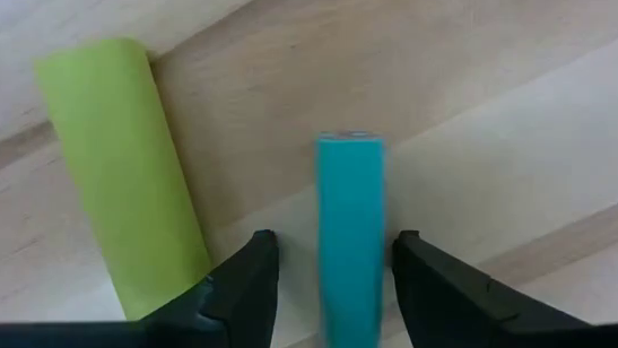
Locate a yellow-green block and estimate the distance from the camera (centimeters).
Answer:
(120, 170), 8.4 centimeters

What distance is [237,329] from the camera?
0.061 m

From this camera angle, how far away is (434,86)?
3.71 inches

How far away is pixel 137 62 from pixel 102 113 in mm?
14

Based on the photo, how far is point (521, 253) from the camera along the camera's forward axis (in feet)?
0.341

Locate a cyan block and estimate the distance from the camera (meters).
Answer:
(350, 248), 0.086 meters

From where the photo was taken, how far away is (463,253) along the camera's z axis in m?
0.104

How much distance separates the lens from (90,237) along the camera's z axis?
103 mm

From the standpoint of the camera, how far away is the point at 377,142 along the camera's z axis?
3.26 inches

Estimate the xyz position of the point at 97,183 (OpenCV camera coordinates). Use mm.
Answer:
(-50, 2, 84)

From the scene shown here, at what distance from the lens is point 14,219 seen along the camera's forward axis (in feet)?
0.334

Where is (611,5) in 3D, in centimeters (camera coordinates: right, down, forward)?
(7.4, -4.1, 9.0)

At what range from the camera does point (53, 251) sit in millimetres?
104

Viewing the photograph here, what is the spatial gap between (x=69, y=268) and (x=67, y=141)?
44 mm

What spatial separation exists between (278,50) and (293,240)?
0.167 feet
